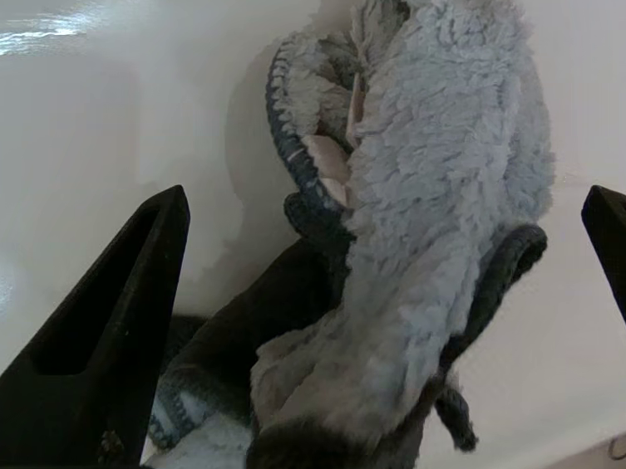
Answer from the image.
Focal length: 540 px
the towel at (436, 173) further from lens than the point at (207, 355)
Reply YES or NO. NO
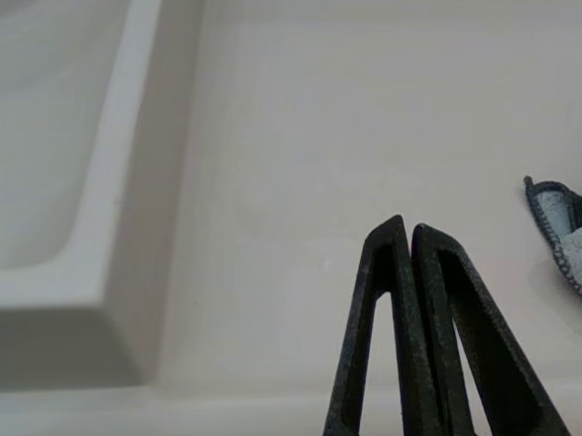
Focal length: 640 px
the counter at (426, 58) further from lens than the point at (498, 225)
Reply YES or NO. YES
